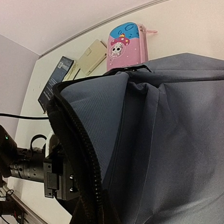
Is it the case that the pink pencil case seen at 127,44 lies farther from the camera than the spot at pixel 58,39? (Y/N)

N

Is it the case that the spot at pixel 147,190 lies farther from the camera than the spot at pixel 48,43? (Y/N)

N

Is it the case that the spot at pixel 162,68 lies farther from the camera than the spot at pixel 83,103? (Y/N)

Y

